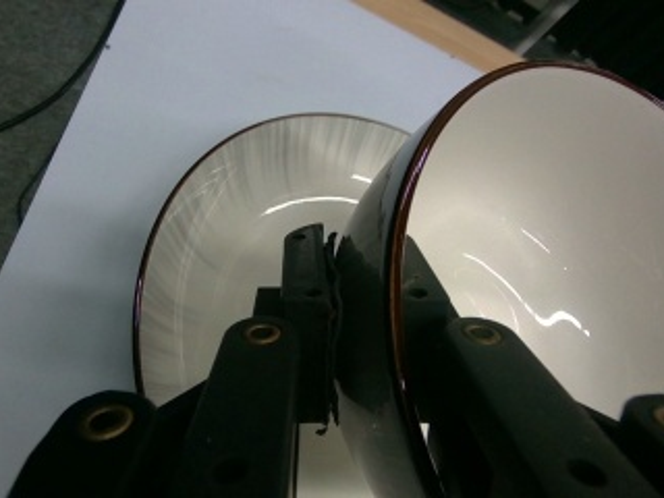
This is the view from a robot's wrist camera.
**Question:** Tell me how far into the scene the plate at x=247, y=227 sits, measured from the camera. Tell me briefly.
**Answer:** About 165 millimetres.

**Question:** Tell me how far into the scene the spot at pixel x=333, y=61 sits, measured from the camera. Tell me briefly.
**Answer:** About 250 millimetres.

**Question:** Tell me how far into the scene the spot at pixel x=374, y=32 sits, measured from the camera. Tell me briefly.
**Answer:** About 287 millimetres.

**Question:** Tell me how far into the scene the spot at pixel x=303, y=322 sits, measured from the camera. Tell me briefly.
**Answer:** About 79 millimetres.

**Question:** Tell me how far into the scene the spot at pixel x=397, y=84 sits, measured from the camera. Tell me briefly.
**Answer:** About 272 millimetres.

